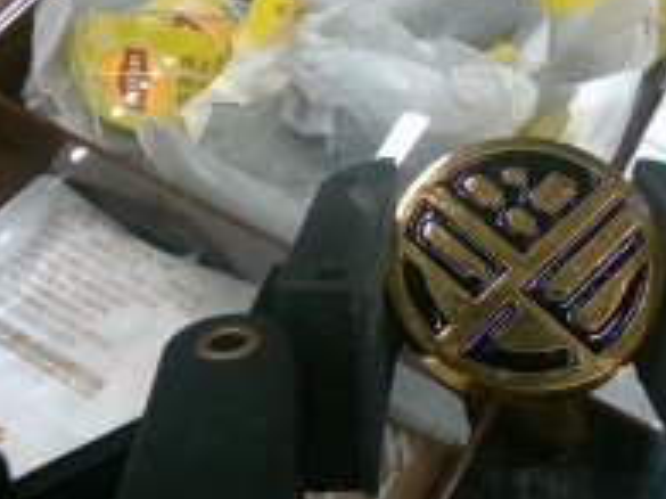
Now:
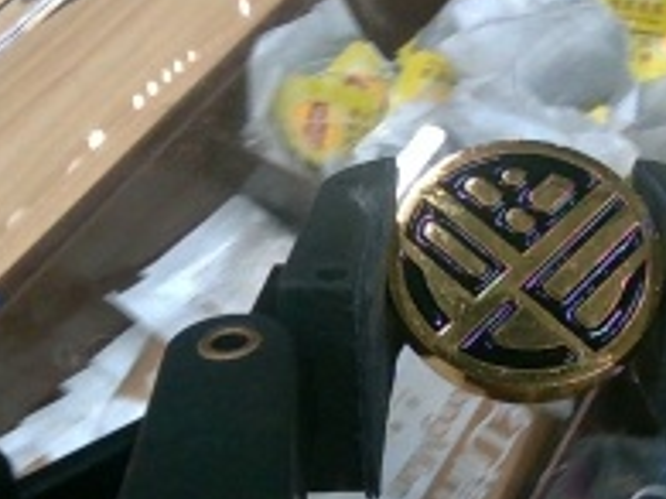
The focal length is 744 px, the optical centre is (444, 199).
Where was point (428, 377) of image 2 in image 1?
hidden
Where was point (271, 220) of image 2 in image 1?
[79, 207]
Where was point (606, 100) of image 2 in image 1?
[508, 36]
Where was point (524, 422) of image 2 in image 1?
[405, 458]
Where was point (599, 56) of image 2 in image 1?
out of view
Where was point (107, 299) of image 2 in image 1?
out of view
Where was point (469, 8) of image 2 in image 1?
out of view
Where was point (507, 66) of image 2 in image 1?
out of view
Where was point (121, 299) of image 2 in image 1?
out of view
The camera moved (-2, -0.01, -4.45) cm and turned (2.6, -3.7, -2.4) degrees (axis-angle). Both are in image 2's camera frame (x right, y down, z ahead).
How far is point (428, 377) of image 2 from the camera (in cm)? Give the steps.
In image 1: hidden, so can't triangulate
Estimated depth ≈ 18.6 cm
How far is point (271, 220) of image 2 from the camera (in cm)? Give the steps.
In image 1: (79, 207)
Lens distortion: small
With the camera's turn undone = (79, 207) rotated by (-2.6, 3.7, 2.4) degrees = (136, 226)
Disparity in x = 136 − 271 = -135 px
Pixels from centre = 136 − 444 = -308 px
Depth = (focal length × move right − pixels from centre × move ahead) ÷ disparity = (744 × (-2) − (-308) × (-4.45)) ÷ (-135) = (-1488 − 1370.6) ÷ (-135) = -2858.6 ÷ (-135) = 21.2 cm
